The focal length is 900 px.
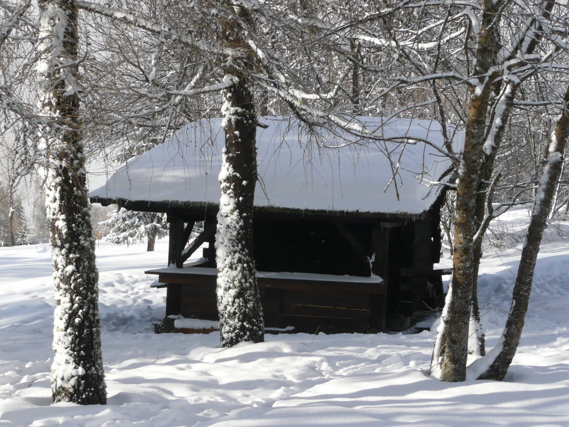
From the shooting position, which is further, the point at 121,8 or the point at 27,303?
the point at 27,303

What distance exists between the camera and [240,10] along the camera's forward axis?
36.2 ft

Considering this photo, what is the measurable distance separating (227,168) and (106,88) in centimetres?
392

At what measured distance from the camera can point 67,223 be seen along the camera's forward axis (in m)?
7.46

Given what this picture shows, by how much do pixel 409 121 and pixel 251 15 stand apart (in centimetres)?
1193

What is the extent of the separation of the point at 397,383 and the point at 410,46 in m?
3.01

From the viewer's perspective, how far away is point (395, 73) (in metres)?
10.2

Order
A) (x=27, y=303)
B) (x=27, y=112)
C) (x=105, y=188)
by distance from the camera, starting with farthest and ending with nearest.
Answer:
(x=27, y=303), (x=105, y=188), (x=27, y=112)

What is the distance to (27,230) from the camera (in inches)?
2881

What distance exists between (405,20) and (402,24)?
1.02 metres

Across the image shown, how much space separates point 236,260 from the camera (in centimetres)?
1114

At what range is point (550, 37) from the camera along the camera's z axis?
6.51 metres

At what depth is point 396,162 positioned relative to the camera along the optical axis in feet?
51.7

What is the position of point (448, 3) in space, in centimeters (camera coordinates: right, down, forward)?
(133, -169, 726)

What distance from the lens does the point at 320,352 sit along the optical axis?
36.9ft

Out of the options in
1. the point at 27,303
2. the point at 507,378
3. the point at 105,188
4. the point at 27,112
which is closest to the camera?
the point at 27,112

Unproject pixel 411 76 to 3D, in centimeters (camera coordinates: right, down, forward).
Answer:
(167, -179, 1178)

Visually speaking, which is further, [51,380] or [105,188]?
[105,188]

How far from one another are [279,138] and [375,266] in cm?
352

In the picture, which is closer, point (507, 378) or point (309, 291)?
point (507, 378)

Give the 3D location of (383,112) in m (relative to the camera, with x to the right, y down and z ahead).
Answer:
(1.12, -1.14, 10.11)

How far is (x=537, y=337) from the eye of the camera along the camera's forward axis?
44.8ft

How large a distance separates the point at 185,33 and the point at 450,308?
135 inches
